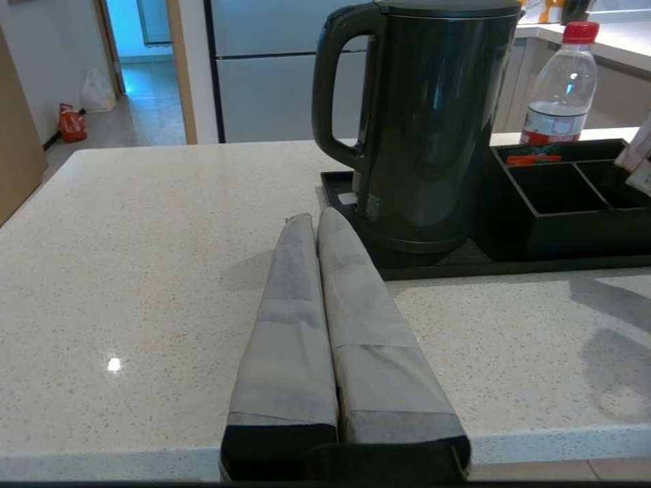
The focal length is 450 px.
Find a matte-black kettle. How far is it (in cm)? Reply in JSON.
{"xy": [440, 40], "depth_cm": 38.6}
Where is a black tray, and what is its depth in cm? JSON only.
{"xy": [467, 262], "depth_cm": 49.3}
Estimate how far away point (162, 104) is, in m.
4.446
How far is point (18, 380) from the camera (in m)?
0.378
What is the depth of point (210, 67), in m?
1.926
